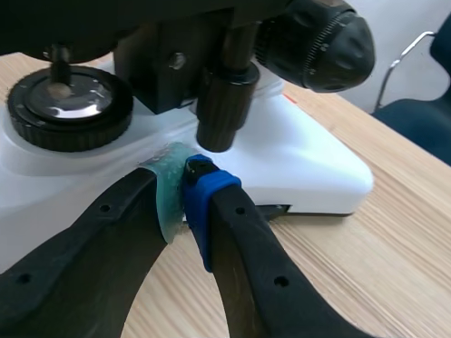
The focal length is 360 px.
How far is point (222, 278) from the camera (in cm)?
9.4
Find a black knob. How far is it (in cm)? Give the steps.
Pixel: (79, 116)
Opposite edges: (7, 109), (132, 109)
Size in the image = 132 − 7 = 125 px
True size ≈ 6.2 cm
Depth = focal length × true size / size in the image = 360 × 6.2 / 125 = 17.9 cm
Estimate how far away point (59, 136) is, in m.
0.17
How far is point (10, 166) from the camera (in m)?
0.18
